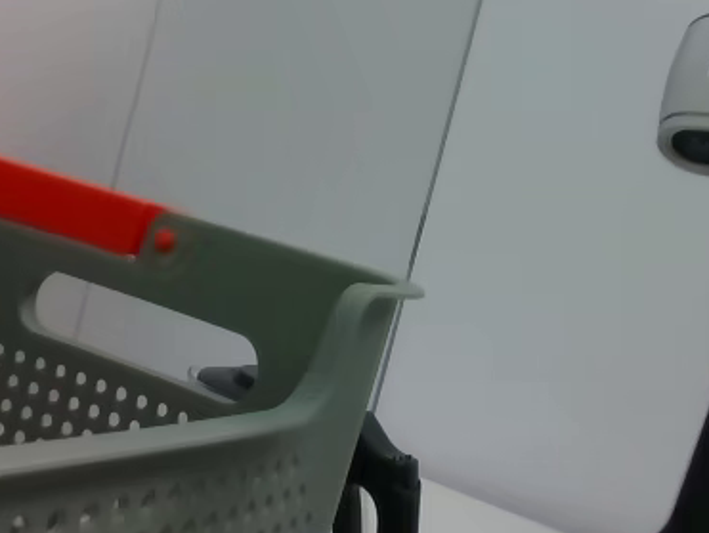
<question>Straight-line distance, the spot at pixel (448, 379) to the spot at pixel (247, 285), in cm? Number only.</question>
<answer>53.5</answer>
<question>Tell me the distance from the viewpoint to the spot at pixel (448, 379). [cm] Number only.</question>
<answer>94.7</answer>
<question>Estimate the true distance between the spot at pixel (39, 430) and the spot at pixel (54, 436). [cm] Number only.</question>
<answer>0.8</answer>
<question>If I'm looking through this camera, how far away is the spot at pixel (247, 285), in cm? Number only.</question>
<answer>43.2</answer>
